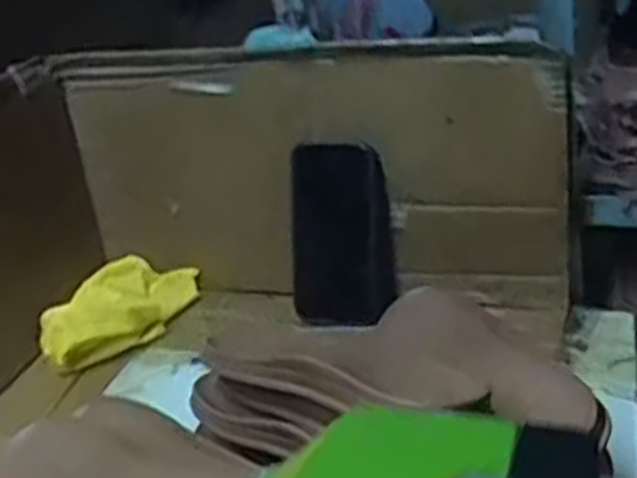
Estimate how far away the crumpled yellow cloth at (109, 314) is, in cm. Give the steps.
Edges: (39, 340), (199, 271)
Physical span ≈ 16.6 cm
Span in pixels = sqrt((199 - 39)^2 + (340 - 271)^2) = 174 px
Focal length ≈ 850 px
Depth = focal length * physical span / span in pixels = 850 * 16.6 / 174 = 81.1 cm
